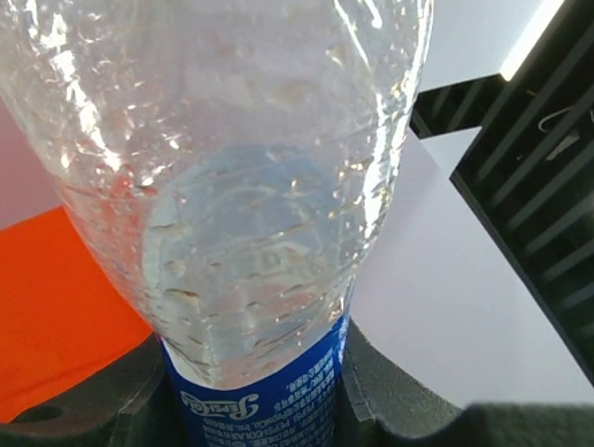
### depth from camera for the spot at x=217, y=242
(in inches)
3.0 in

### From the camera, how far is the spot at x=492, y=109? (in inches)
93.5 in

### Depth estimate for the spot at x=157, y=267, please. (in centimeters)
7.9 cm

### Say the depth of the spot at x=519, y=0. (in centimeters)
91.5 cm

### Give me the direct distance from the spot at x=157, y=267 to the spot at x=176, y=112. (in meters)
0.023 m

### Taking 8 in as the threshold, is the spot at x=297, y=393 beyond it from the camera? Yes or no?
no

